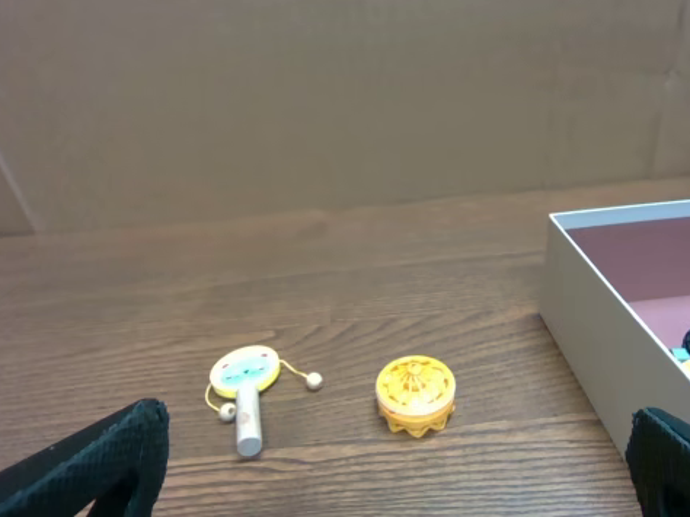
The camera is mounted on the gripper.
If a robot misplaced the round toy onto the drum's location, which direction in the image fixes it, right or left?
right
Camera's view: is rightward or leftward the way to push the drum so it ends up touching the round toy?
rightward
